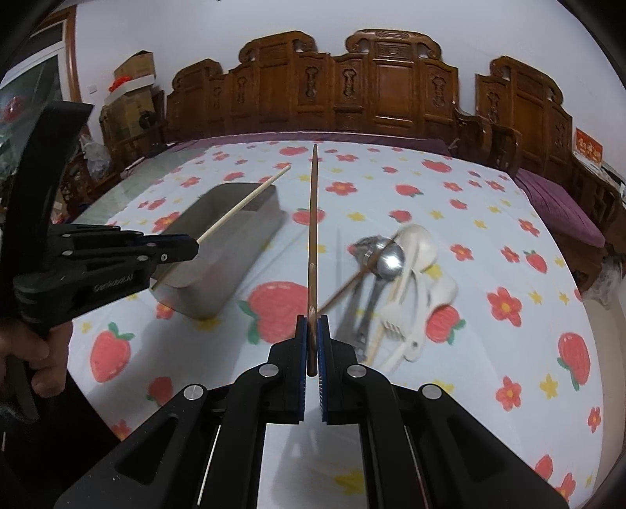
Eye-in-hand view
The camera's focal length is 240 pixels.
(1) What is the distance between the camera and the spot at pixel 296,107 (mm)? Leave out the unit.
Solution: 1199
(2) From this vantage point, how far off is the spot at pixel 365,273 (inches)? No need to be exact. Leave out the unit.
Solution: 11
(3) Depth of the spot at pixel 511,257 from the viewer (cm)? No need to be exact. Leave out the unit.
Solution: 27
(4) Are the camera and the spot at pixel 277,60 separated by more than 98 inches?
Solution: Nope
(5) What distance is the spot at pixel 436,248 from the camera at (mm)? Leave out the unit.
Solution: 296
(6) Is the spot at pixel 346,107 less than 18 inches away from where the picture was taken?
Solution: Nope
